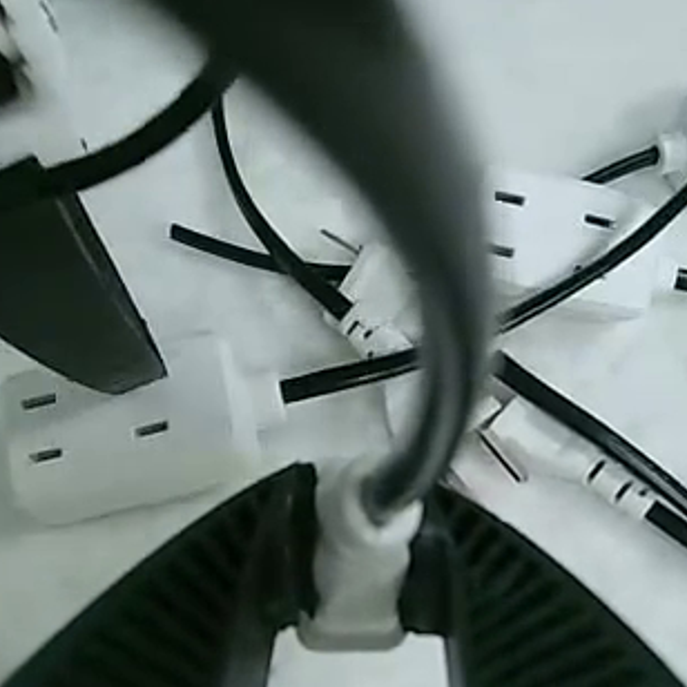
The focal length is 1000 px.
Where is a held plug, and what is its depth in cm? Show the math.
Position in the image: (351, 598)
Endpoints: (314, 553), (407, 566)
Apparent span = sqrt((407 - 314)^2 + (566 - 553)^2) = 94 px
Actual span: about 1.2 cm
Distance from the camera = focal length * actual span / apparent span = 1000 * 1.2 / 94 = 12.8 cm
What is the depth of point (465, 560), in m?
0.115
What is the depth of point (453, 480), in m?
0.217
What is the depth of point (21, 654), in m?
0.196
